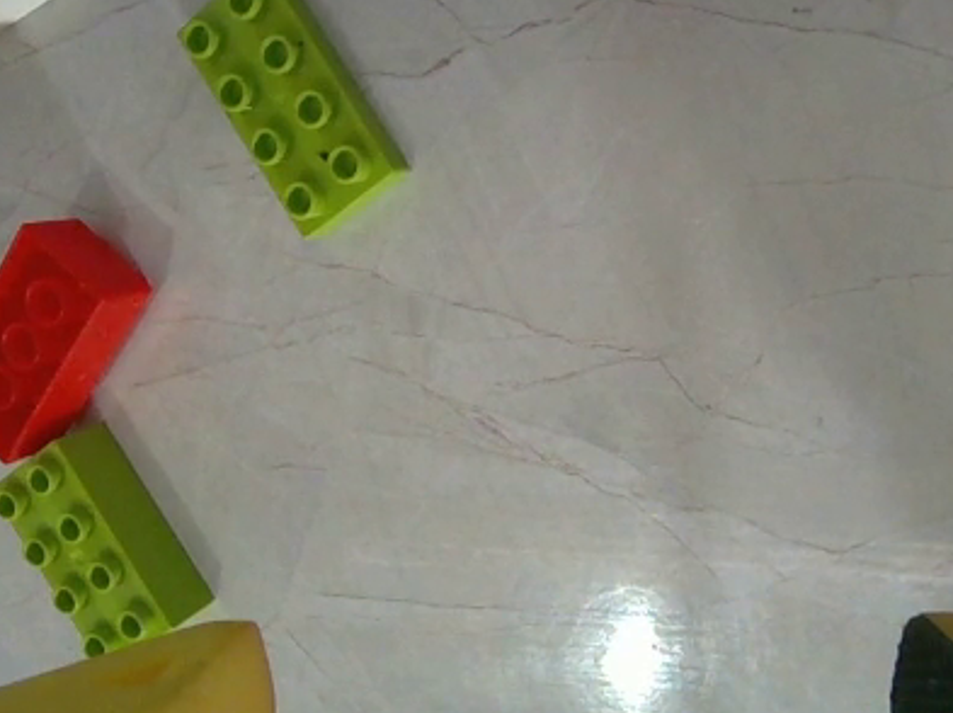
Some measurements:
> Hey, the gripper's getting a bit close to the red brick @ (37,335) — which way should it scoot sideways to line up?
Left.
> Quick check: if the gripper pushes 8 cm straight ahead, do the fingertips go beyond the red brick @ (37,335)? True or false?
False.
